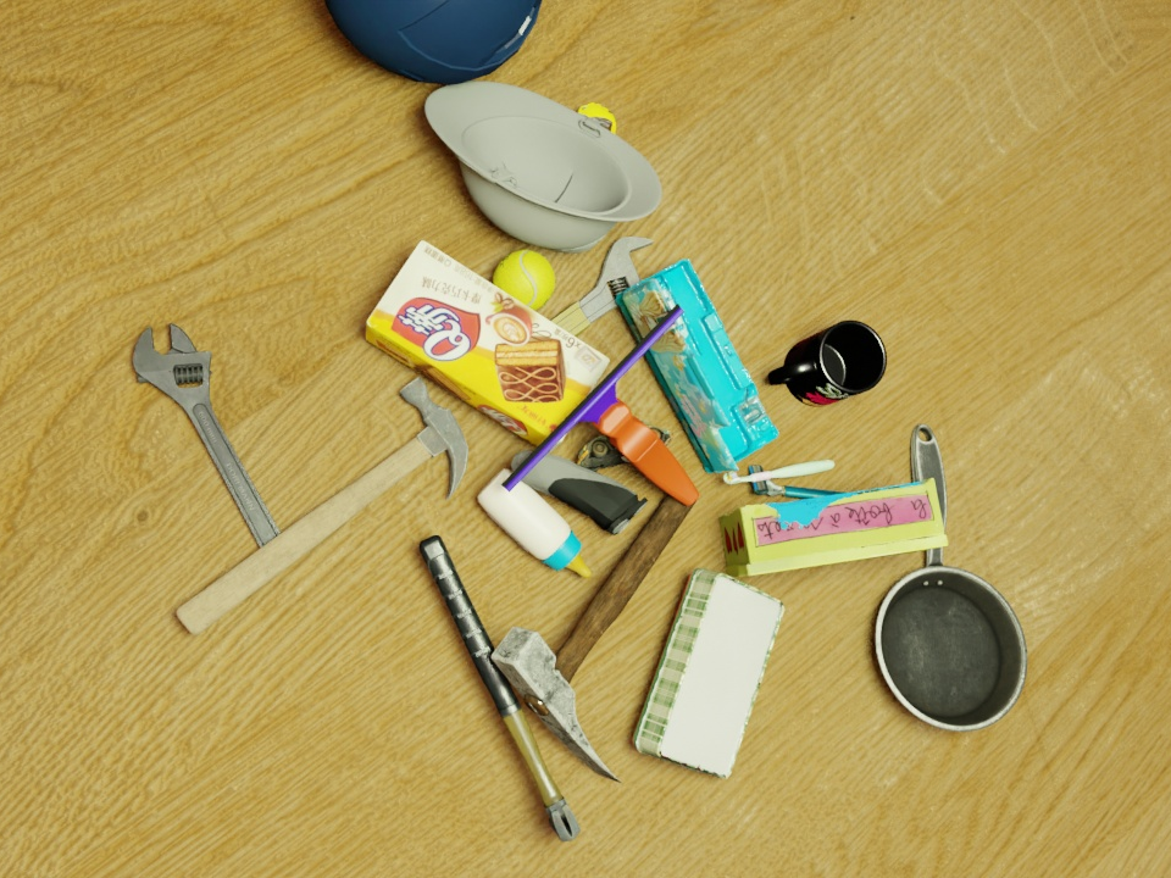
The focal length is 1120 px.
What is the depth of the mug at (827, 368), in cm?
126.4
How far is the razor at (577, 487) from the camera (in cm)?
117.6
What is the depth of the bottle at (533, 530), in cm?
117.4
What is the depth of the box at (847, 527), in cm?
121.6
